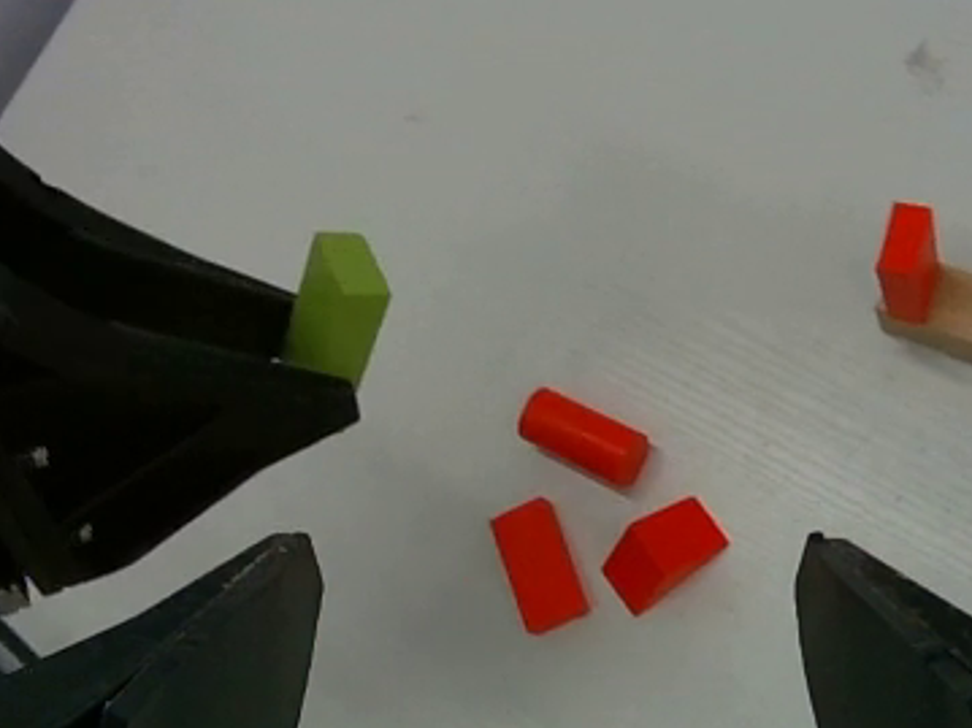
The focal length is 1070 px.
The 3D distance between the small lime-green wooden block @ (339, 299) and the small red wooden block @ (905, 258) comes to 18.5 cm.
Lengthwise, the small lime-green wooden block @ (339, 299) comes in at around 3.6 cm.
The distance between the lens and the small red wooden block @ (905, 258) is 34.2 cm.
